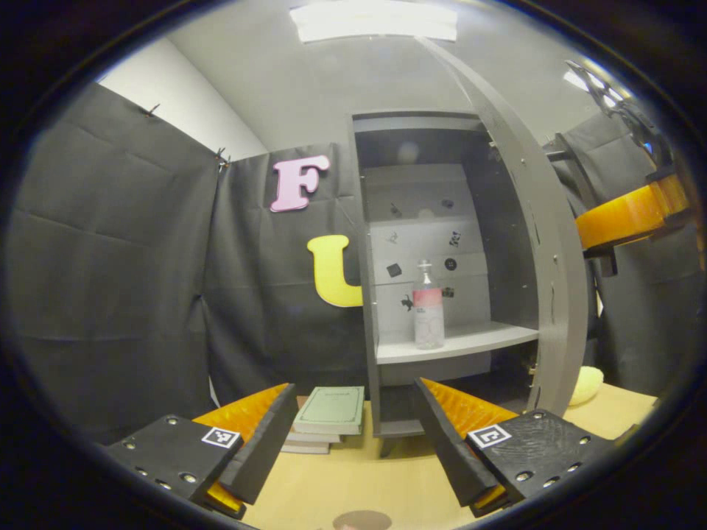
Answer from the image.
Prompt: Is the distance from the camera to pixel 240,135 smaller than the distance from the camera to pixel 247,390? Answer in JSON.
Response: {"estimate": false}

Prompt: distance from camera to pixel 345,307? In cm, please. Answer in JSON.
Response: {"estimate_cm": 90.2}

Prompt: How much is the distance from pixel 380,351 to pixel 247,390? In cm, please. Answer in JSON.
Response: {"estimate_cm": 81.9}

Prompt: Camera-wise, pixel 536,255 or pixel 389,260, which is closer? Answer in JSON.
Response: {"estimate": "pixel 536,255"}

Prompt: What's the range from the camera to pixel 380,351? In cm, please. Answer in JSON.
Response: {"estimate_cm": 47.6}

Prompt: Give me the direct distance from pixel 240,135 to pixel 536,255. In cm, please. Answer in JSON.
Response: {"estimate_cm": 264.8}

Prompt: distance from camera to pixel 305,394? In cm, please. Answer in JSON.
Response: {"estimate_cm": 85.7}

